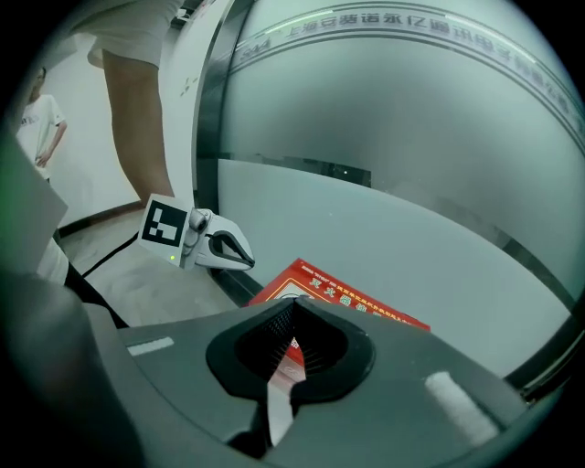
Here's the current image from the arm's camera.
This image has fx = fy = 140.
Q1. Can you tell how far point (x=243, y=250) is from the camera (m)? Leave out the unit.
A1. 0.243

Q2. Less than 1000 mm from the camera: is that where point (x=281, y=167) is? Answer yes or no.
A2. Yes

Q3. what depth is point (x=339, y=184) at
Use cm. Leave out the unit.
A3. 33.6

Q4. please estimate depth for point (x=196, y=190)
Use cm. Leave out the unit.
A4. 63.5

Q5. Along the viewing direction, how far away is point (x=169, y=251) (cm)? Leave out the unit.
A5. 14.6

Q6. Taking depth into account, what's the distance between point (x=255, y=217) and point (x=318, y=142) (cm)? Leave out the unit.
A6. 37.2

